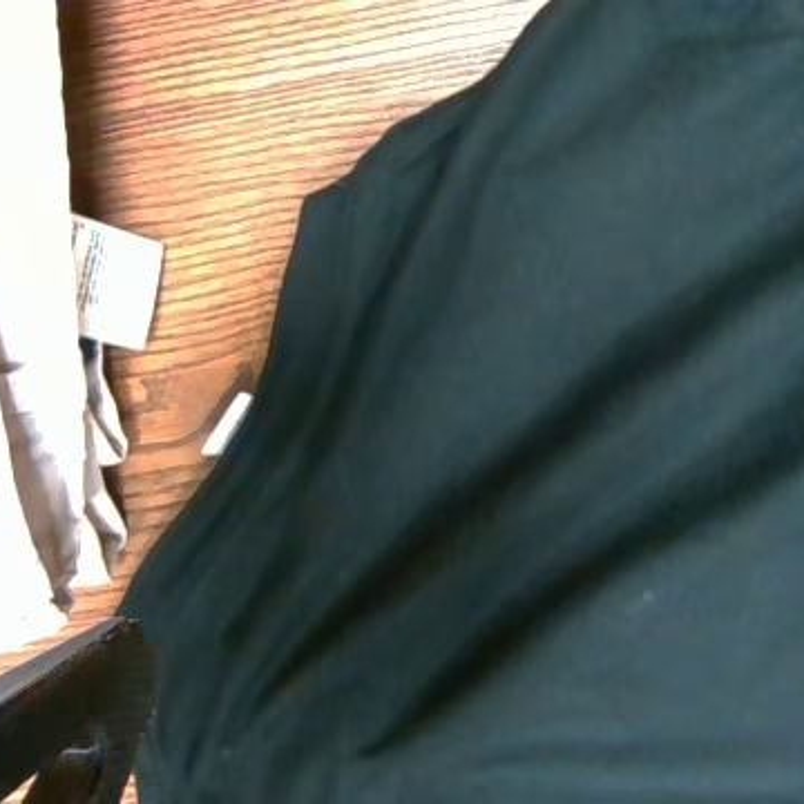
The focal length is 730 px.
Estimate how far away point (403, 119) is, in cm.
24.6
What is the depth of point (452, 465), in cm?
26.3
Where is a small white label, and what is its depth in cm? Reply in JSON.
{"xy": [115, 255], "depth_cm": 23.7}
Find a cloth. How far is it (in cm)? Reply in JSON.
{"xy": [735, 394], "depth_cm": 25.9}
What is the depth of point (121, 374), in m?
0.258
